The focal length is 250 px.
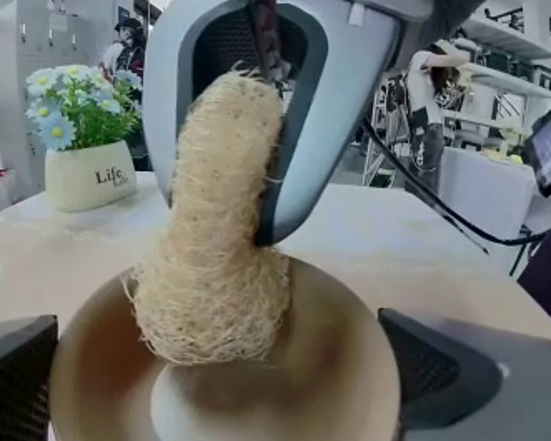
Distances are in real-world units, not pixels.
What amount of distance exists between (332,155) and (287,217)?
3.2 centimetres

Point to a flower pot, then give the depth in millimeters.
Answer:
(89, 157), 239 millimeters

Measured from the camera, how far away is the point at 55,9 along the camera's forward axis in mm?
1147

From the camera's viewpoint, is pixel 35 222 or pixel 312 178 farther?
pixel 35 222

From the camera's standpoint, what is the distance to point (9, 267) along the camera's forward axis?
0.458 ft

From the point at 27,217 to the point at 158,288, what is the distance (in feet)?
0.951

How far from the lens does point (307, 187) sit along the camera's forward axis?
103mm

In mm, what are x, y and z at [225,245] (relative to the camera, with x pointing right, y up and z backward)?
(-20, -10, -99)

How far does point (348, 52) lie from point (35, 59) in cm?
237.8

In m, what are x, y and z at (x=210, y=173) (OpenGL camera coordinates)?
(-0.024, 0.017, -0.089)

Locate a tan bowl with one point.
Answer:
(222, 418)

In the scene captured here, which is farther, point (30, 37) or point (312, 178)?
point (30, 37)

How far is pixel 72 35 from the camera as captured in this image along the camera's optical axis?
1.402 meters

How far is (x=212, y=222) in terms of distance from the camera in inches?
3.71

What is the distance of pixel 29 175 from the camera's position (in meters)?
1.354

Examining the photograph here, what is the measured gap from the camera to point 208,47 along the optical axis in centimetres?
10.5

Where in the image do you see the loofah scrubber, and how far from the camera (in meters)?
(212, 227), 0.095 meters

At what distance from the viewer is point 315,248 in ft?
0.767

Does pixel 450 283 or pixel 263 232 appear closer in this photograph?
pixel 263 232

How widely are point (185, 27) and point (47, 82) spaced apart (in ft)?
0.643
